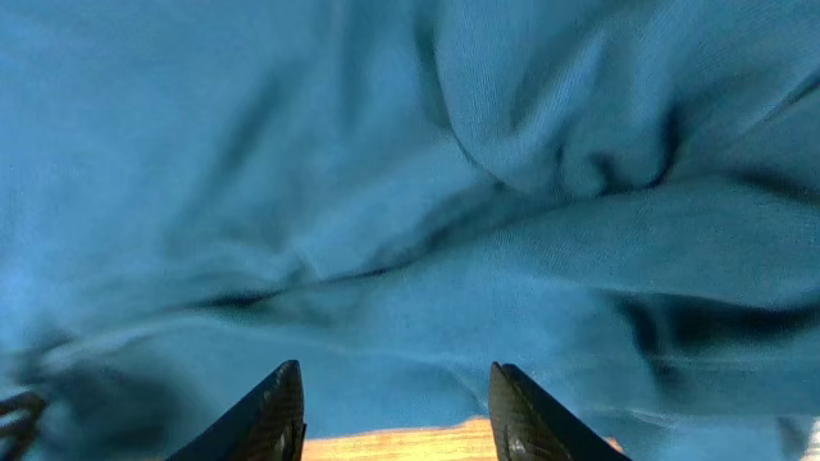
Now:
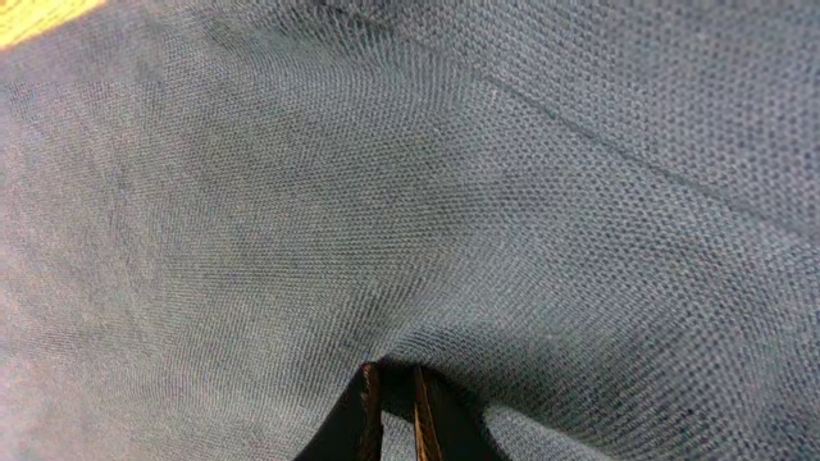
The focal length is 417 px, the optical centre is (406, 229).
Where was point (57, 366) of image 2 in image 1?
[67, 112]
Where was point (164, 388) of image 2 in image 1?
[137, 98]
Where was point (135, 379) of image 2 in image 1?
[119, 100]
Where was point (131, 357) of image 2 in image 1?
[117, 86]
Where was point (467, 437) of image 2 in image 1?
on the gripper
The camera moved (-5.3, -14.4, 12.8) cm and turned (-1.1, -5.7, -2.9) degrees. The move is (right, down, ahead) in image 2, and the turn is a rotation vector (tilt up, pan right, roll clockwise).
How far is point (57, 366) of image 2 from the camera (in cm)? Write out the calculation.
Match in image 1: (67, 112)
Lens distortion: small
With the camera's turn undone = (67, 112) rotated by (1.1, 5.7, 2.9) degrees = (135, 97)
Parallax in y = 97 - 366 = -269 px
Pixels from centre = 97 - 229 = -132 px
Depth = (focal length * move down - pixels from centre * move ahead) / parallax = (417 * (-14.4) - (-132) * 12.8) / (-269) = (-6004.8 - (-1689.6)) / (-269) = -4315.2 / (-269) = 16.0 cm
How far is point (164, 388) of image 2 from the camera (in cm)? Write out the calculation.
Match in image 1: (137, 98)
Lens distortion: small
With the camera's turn undone = (137, 98) rotated by (1.1, 5.7, 2.9) degrees = (198, 85)
Parallax in y = 85 - 388 = -303 px
Pixels from centre = 85 - 229 = -144 px
Depth = (focal length * move down - pixels from centre * move ahead) / parallax = (417 * (-14.4) - (-144) * 12.8) / (-303) = (-6004.8 - (-1843.2)) / (-303) = -4161.6 / (-303) = 13.7 cm
